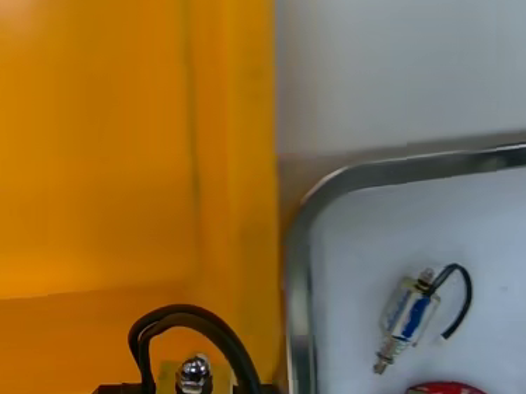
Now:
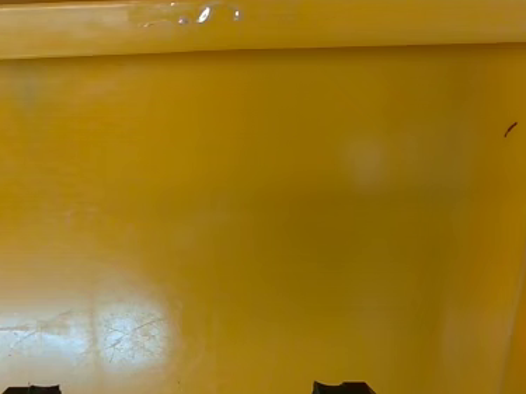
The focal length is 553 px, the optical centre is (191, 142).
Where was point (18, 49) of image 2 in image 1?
out of view
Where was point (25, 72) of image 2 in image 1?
out of view
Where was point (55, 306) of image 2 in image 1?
out of view
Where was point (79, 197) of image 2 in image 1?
out of view
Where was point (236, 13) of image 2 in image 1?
out of view
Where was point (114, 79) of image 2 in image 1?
out of view
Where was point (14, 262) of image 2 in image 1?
out of view
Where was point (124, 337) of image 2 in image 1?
out of view
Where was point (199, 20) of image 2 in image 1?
out of view
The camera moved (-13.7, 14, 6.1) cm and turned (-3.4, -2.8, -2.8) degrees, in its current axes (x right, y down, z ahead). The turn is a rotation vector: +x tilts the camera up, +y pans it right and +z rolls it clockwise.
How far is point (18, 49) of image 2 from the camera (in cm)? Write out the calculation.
Same point in image 1: out of view, so can't triangulate
Depth by eye ≈ 15.4 cm
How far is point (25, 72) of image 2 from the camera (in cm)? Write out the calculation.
Same point in image 1: out of view, so can't triangulate
Depth by eye ≈ 21.9 cm
